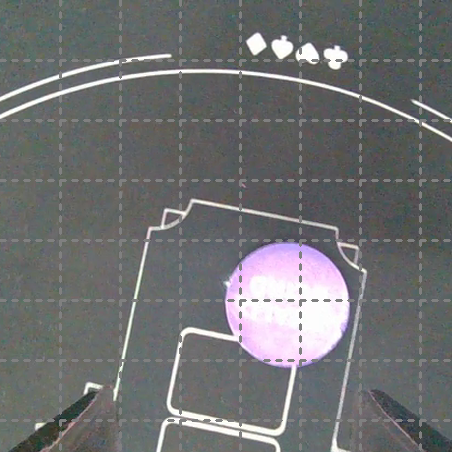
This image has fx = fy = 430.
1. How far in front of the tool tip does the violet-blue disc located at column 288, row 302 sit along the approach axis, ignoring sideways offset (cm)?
6.7
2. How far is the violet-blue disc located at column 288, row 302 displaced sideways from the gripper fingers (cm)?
2.0 to the right
